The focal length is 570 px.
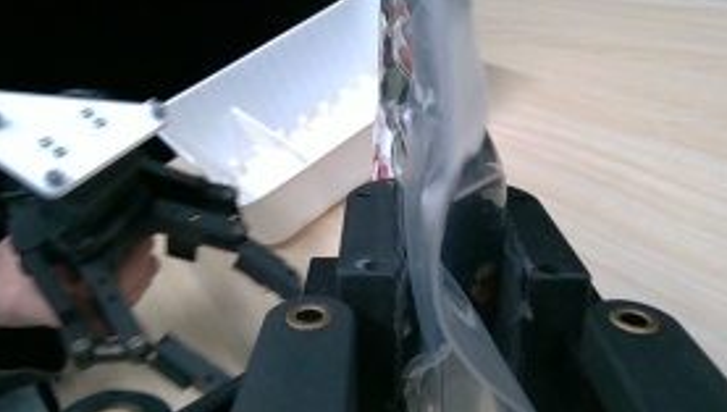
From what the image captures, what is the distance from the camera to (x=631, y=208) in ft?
1.077

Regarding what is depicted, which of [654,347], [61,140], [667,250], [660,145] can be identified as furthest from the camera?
[660,145]

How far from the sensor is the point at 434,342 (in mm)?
81

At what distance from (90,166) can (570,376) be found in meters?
0.218

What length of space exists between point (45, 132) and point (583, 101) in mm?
351

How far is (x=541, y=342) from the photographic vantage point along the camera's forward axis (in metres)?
0.079

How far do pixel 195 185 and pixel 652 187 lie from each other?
0.262 m

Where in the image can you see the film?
(434, 195)

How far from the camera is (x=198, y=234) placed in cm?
29.4

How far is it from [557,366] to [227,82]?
17.89 inches

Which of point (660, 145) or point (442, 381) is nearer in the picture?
point (442, 381)

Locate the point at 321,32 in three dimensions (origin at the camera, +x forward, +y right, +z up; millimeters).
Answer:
(530, -39, 162)

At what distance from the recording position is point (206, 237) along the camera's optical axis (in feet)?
0.964

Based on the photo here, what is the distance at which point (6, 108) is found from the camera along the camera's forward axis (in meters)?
0.240

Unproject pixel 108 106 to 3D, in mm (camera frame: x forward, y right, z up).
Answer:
(250, -111, 44)

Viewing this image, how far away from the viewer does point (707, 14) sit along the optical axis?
0.447 metres

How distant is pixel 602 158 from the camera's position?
14.46 inches

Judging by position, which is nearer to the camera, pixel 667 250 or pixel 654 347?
pixel 654 347
